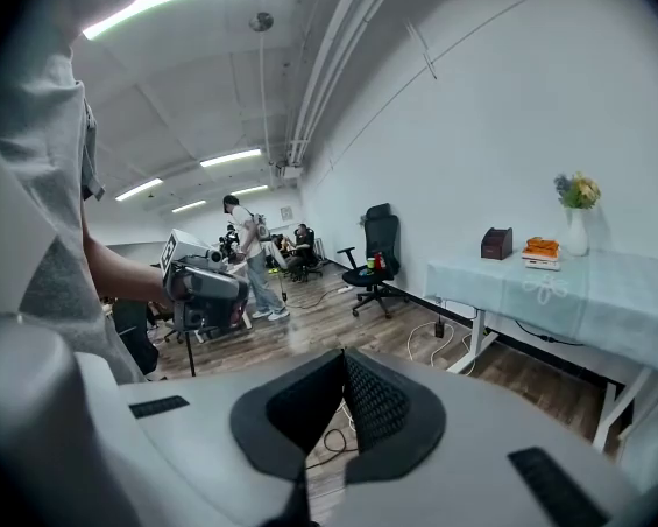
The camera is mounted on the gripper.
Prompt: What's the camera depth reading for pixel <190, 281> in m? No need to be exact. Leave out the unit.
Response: 0.2

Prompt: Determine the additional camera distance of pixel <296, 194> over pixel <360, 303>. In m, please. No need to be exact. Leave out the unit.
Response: 3.4

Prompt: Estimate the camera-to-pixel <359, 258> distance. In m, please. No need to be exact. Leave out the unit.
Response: 3.0

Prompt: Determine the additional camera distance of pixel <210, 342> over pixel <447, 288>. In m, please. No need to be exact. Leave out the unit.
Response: 1.3

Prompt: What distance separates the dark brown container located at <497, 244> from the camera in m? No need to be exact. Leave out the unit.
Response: 0.6

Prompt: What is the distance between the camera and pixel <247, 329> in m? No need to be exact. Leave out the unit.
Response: 2.1

